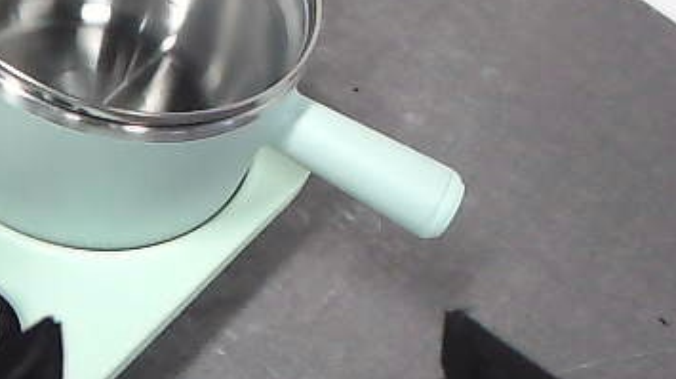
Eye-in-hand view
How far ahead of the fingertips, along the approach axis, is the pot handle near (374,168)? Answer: Approx. 22 cm.
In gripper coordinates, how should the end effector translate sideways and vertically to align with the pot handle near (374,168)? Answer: 5 cm to the right / 7 cm down.
